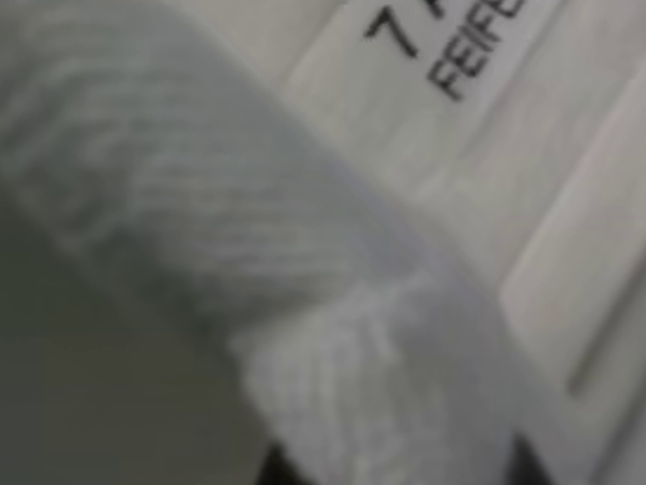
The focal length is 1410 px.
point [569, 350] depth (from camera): 9 in.
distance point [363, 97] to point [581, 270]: 2 in.
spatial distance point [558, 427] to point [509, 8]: 3 in.
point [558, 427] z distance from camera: 9 in.
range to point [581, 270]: 9 in.
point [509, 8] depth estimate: 9 in.
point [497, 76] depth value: 9 in.
